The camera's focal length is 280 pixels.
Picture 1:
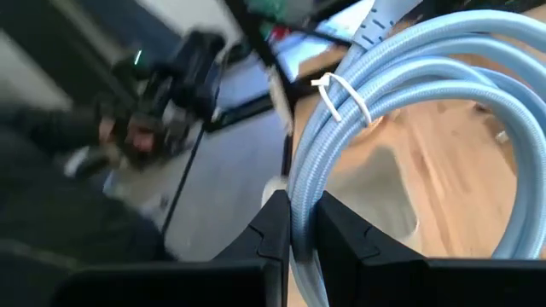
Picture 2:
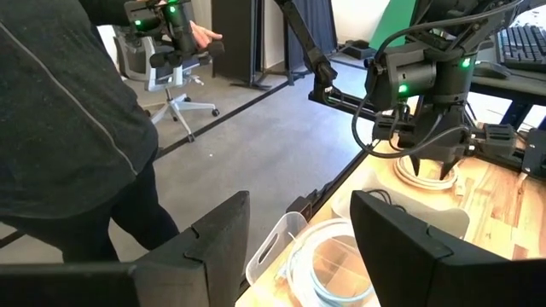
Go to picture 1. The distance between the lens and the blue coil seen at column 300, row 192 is 10 centimeters.
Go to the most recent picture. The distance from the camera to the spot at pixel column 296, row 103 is 264 centimeters.
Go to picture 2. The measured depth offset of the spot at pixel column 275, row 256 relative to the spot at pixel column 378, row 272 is 36 centimeters.
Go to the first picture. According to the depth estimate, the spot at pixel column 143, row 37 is 255 centimeters from the camera.
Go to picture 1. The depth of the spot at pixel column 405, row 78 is 10 centimeters.
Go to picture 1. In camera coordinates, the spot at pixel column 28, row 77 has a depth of 250 centimeters.
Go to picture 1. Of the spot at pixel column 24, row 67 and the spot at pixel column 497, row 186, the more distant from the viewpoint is the spot at pixel column 24, row 67.
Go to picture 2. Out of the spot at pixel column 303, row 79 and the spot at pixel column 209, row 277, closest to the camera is the spot at pixel column 209, row 277.
